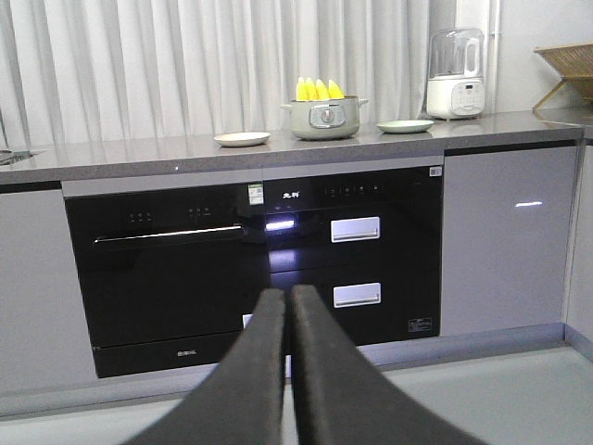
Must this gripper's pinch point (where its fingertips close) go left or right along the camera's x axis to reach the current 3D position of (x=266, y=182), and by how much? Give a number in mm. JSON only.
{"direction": "left", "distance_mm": 61}

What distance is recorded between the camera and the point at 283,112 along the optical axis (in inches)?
78.87

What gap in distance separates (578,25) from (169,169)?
1894 mm

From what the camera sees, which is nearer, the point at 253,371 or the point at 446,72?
the point at 253,371

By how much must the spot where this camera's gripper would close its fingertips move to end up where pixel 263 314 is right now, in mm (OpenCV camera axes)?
(-5, -6, -18)

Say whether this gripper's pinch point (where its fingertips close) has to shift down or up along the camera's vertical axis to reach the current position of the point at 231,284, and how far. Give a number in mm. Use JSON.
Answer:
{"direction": "down", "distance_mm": 232}

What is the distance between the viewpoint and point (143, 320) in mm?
1498

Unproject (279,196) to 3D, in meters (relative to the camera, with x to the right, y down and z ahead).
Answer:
(-0.021, -0.024, 1.451)

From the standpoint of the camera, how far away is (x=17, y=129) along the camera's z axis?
6.251 feet

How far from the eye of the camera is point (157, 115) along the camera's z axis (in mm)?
1962

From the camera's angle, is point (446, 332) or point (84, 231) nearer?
point (84, 231)

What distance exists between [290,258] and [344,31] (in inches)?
39.79

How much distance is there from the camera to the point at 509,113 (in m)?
2.033

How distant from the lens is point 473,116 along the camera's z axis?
1.904m

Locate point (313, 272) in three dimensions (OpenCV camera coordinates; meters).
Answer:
(0.092, 0.227, 1.538)

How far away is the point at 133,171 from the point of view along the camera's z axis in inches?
53.84

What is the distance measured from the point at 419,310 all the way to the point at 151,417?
0.959 metres

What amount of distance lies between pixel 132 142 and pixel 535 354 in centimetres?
171.2

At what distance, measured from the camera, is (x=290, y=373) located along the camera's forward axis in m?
0.125

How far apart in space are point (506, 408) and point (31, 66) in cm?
209.5

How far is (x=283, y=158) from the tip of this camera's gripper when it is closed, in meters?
1.301

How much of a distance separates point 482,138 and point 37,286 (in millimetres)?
1445

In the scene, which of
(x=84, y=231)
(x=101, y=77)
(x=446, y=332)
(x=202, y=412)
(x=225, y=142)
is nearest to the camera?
(x=202, y=412)

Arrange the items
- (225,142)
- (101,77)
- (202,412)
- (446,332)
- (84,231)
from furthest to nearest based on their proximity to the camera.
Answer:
1. (101,77)
2. (446,332)
3. (225,142)
4. (84,231)
5. (202,412)

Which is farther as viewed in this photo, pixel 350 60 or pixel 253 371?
pixel 350 60

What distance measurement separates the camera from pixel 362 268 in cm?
155.7

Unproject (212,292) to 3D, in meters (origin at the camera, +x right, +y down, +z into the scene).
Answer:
(-0.238, 0.288, 1.505)
